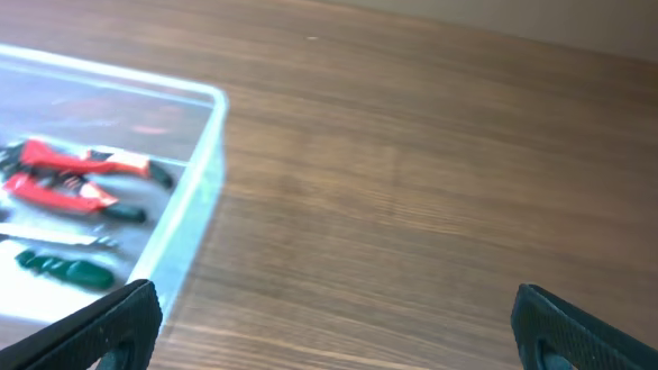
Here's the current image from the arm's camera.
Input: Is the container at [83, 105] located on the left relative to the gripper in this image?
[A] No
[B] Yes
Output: B
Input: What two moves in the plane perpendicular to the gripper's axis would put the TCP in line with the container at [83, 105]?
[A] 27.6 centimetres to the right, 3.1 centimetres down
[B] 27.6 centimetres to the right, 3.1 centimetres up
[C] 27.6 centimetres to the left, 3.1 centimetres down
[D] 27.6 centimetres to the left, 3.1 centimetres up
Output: C
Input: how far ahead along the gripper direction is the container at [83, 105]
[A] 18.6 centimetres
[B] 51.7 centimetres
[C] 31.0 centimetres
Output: C
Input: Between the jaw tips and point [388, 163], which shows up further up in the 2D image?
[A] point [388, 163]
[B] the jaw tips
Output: A
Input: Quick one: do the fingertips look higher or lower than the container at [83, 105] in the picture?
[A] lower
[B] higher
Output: A
